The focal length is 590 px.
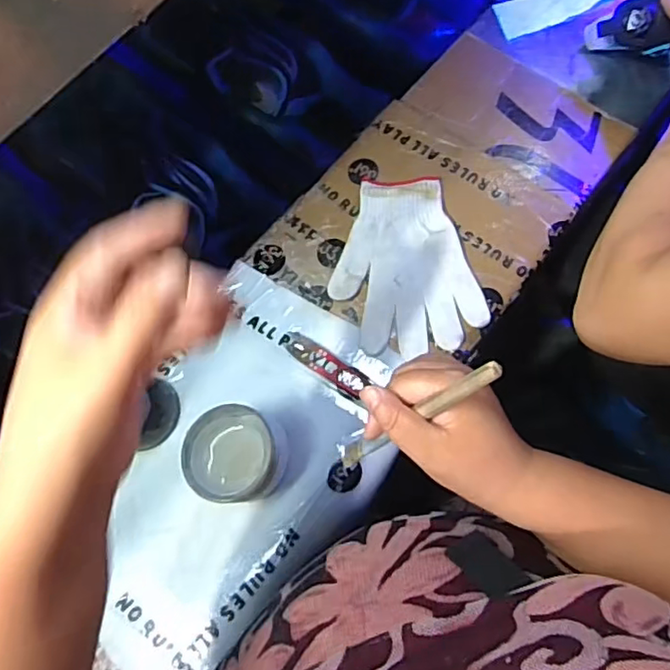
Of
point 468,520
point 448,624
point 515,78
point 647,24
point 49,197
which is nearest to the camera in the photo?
point 448,624

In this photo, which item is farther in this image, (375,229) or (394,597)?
(375,229)

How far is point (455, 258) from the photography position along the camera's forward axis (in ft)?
1.952

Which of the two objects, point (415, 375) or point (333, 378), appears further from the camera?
point (333, 378)

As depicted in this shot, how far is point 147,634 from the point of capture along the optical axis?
56.2 cm

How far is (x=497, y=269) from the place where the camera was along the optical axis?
0.591 meters

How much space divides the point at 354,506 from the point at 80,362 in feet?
1.131

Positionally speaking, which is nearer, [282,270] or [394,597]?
[394,597]

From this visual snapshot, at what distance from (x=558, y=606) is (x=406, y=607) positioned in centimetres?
10.9

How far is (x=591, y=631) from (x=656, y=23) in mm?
553

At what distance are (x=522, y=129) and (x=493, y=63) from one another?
0.095m

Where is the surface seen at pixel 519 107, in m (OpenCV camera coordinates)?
(0.213, -0.262, 0.639)

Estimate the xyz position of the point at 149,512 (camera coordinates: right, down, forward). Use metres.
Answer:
(-0.167, 0.161, 0.590)

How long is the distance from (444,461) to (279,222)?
0.356m

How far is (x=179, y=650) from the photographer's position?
0.553 meters

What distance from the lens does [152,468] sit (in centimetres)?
59.8

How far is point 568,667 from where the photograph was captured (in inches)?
9.94

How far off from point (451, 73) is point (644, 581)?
54.9cm

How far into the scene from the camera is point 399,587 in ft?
1.267

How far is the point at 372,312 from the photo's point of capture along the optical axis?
0.600 m

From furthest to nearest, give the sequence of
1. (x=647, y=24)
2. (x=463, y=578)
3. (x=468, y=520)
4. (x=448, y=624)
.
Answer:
(x=647, y=24), (x=468, y=520), (x=463, y=578), (x=448, y=624)

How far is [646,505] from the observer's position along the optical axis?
1.208 ft

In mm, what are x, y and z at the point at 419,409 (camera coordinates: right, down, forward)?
(56, 47, 384)
